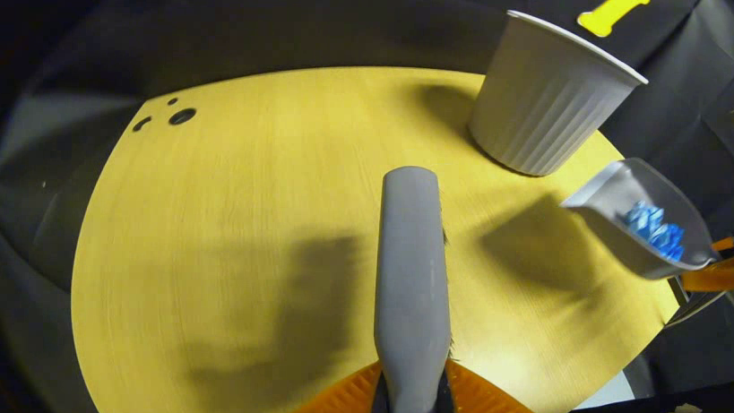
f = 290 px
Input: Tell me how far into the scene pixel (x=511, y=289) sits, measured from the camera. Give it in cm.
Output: Looks like 26.2cm.
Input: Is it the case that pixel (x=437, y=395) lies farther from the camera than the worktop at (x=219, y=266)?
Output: no
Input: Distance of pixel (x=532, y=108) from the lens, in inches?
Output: 11.4in, roughly.
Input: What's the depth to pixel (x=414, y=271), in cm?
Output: That's 12.6cm.
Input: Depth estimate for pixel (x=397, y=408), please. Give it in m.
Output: Estimated at 0.091m.
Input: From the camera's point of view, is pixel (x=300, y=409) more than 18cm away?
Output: no
